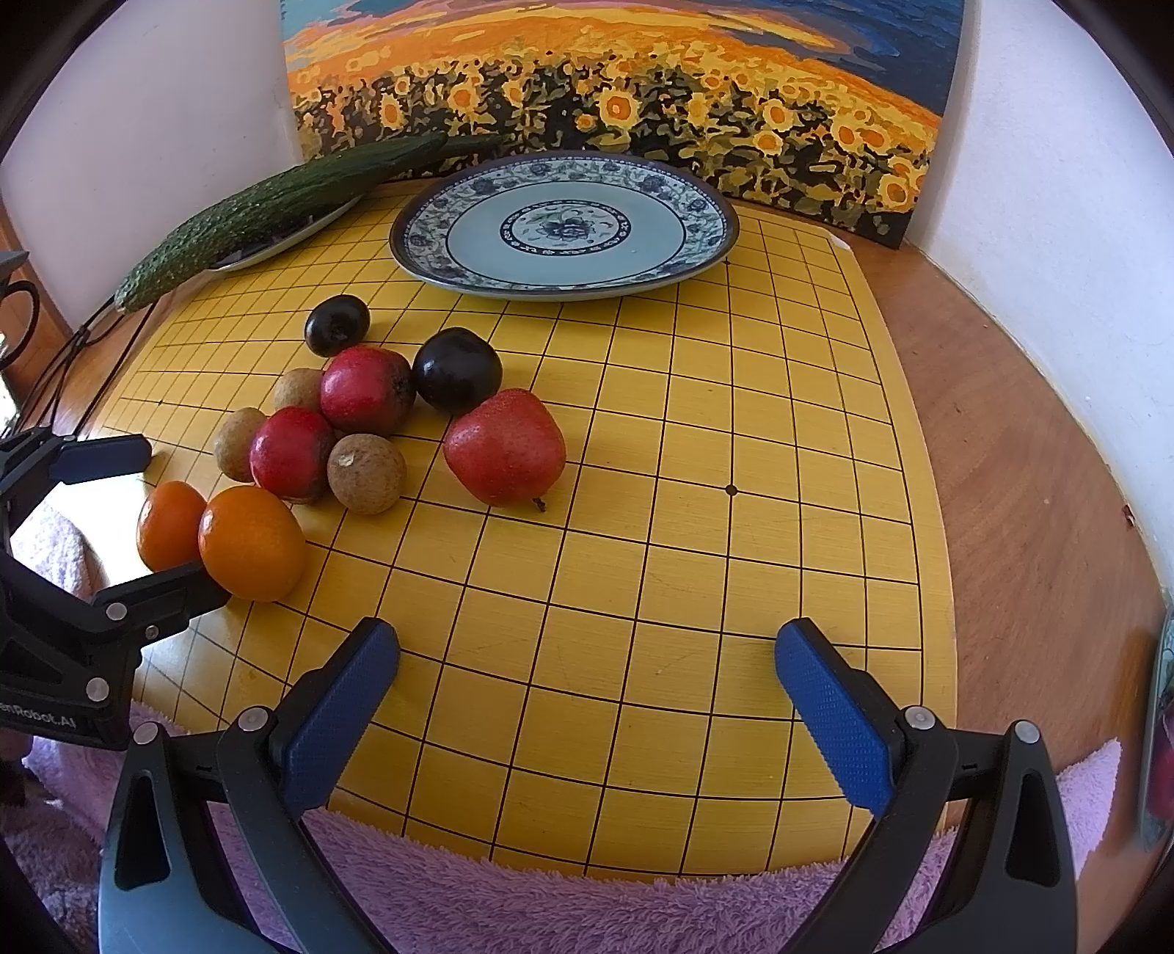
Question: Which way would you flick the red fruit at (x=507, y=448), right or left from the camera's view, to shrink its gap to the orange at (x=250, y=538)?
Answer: Left

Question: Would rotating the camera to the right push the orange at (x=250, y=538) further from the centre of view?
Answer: Yes

